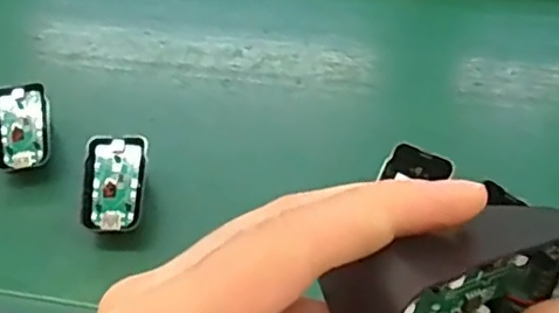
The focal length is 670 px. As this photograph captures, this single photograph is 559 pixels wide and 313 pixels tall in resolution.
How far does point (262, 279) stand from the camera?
0.143m

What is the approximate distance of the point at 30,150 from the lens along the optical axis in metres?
0.501

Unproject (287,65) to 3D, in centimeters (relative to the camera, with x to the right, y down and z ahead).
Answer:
(0.6, -7.8, 57.4)

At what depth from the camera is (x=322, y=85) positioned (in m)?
0.558

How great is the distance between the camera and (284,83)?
56.1 centimetres

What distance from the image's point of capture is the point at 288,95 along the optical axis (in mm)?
555

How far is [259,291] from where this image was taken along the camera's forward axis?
0.143m

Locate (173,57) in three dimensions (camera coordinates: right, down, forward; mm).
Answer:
(-94, -87, 586)

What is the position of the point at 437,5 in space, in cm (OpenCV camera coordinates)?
(16.5, -15.9, 70.2)

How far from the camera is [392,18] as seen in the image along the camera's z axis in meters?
0.723

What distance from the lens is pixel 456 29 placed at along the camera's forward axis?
0.711 m

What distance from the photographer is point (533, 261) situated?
168 mm
